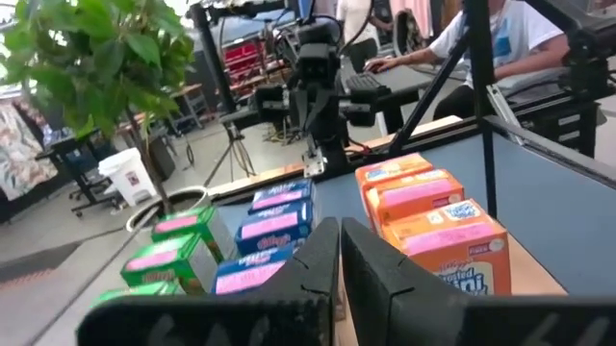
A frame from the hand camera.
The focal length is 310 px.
- nearer of the person seen at 520,46 and the surface at 68,31: the surface at 68,31
- the surface at 37,204 distance from viewpoint: 5058 millimetres
- the surface at 556,40 depth (from camera): 1138 millimetres
- depth of the surface at 447,225: 209 millimetres
- the surface at 183,145 → the person seen at 520,46 length: 5163 millimetres
- estimated 3D distance, the surface at 447,225 to the surface at 37,204: 6684 millimetres
